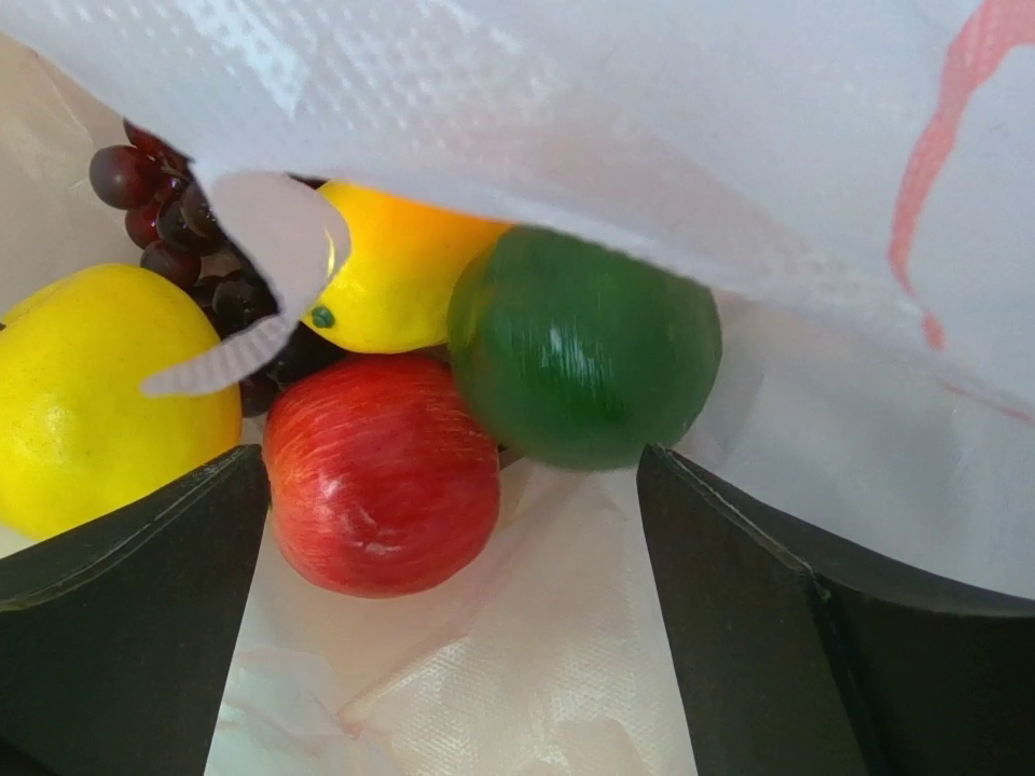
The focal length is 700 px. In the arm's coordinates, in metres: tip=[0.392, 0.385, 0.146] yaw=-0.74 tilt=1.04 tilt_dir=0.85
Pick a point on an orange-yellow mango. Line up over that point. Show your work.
Orange-yellow mango: pixel (396, 283)
Spot straight below the gripper: (456, 472)
Offset right in the image ≈ -0.015 m
Offset up in the image ≈ 0.050 m
Image right, in the arm's axes = (cos(yaw), sin(yaw)) = (cos(-0.74), sin(-0.74)) = (0.738, -0.674)
Image up, in the arm's axes = (-sin(yaw), cos(yaw)) = (0.674, 0.738)
Move = offset right * image right + offset up * image up = -0.015 * (0.738, -0.674) + 0.050 * (0.674, 0.738) = (0.023, 0.047) m
Goal = tip + move = (0.392, 0.385) + (0.023, 0.047) = (0.415, 0.432) m
Distance to move = sqrt(0.023^2 + 0.047^2) = 0.052 m
Lined up already (within 0.02 m)? 0.052 >= 0.02, so no
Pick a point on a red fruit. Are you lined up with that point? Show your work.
Red fruit: pixel (384, 477)
Spot straight below the gripper: (456, 472)
Offset right in the image ≈ -0.019 m
Offset up in the image ≈ -0.001 m
Image right, in the arm's axes = (cos(yaw), sin(yaw)) = (cos(-0.74), sin(-0.74)) = (0.738, -0.674)
Image up, in the arm's axes = (-sin(yaw), cos(yaw)) = (0.674, 0.738)
Move = offset right * image right + offset up * image up = -0.019 * (0.738, -0.674) + (-0.001) * (0.674, 0.738) = (-0.015, 0.012) m
Goal = tip + move = (0.392, 0.385) + (-0.015, 0.012) = (0.377, 0.397) m
Distance to move = sqrt((-0.015)^2 + 0.012^2) = 0.019 m
Lined up (within 0.02 m)? 0.019 < 0.02, so yes
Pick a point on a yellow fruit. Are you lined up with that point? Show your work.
Yellow fruit: pixel (65, 413)
Spot straight below the gripper: (456, 472)
Offset right in the image ≈ -0.093 m
Offset up in the image ≈ 0.013 m
Image right, in the arm's axes = (cos(yaw), sin(yaw)) = (cos(-0.74), sin(-0.74)) = (0.738, -0.674)
Image up, in the arm's axes = (-sin(yaw), cos(yaw)) = (0.674, 0.738)
Move = offset right * image right + offset up * image up = -0.093 * (0.738, -0.674) + 0.013 * (0.674, 0.738) = (-0.060, 0.072) m
Goal = tip + move = (0.392, 0.385) + (-0.060, 0.072) = (0.332, 0.457) m
Distance to move = sqrt((-0.060)^2 + 0.072^2) = 0.094 m
Lined up (within 0.02 m)? 0.094 >= 0.02, so no
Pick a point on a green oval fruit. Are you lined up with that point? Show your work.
Green oval fruit: pixel (582, 347)
Spot straight below the gripper: (456, 472)
Offset right in the image ≈ 0.030 m
Offset up in the image ≈ 0.028 m
Image right, in the arm's axes = (cos(yaw), sin(yaw)) = (cos(-0.74), sin(-0.74)) = (0.738, -0.674)
Image up, in the arm's axes = (-sin(yaw), cos(yaw)) = (0.674, 0.738)
Move = offset right * image right + offset up * image up = 0.030 * (0.738, -0.674) + 0.028 * (0.674, 0.738) = (0.041, 0.000) m
Goal = tip + move = (0.392, 0.385) + (0.041, 0.000) = (0.433, 0.385) m
Distance to move = sqrt(0.041^2 + 0.000^2) = 0.041 m
Lined up (within 0.02 m)? 0.041 >= 0.02, so no
